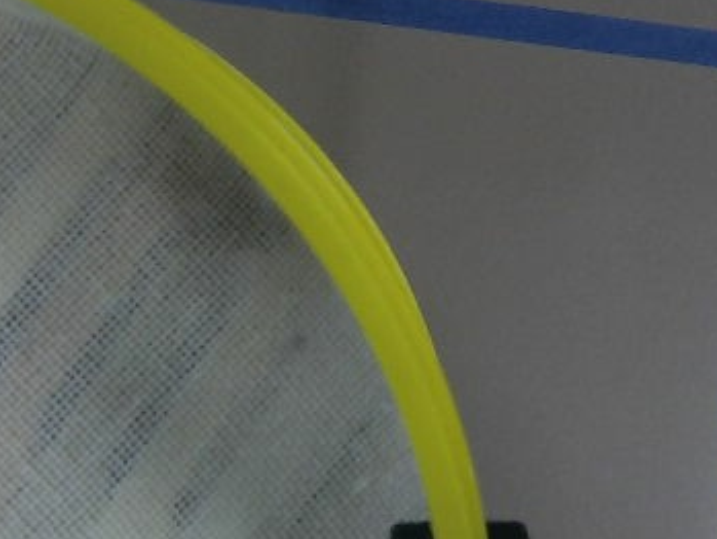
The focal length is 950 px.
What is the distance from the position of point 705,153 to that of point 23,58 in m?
0.179

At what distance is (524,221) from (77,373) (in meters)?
0.128

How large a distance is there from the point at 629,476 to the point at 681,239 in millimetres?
67

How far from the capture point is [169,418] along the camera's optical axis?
18.0 cm

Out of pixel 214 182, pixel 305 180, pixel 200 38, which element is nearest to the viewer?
pixel 305 180

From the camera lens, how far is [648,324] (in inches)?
10.27

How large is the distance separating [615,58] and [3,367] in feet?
0.567

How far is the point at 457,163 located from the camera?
0.838 feet

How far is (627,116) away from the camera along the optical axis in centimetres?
25.6

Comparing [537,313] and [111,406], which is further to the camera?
[537,313]

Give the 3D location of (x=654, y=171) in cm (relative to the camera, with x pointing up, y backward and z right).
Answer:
(2.7, -25.8, 8.2)

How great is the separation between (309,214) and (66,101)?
0.062m

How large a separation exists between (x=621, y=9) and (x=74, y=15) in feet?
0.544

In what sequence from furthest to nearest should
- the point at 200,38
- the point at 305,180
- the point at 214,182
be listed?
the point at 200,38 → the point at 214,182 → the point at 305,180

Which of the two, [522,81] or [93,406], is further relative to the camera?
[522,81]

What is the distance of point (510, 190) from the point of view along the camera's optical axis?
25.7 centimetres

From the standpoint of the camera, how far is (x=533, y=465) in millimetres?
262

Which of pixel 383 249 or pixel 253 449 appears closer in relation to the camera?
pixel 383 249

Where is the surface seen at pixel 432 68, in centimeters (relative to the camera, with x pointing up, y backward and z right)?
(5.4, -25.3, 2.0)

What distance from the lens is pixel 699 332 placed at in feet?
0.858

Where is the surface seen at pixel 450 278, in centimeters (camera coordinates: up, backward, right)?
(-0.2, -25.8, 2.5)

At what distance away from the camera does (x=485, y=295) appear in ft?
0.848

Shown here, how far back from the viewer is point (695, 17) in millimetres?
255
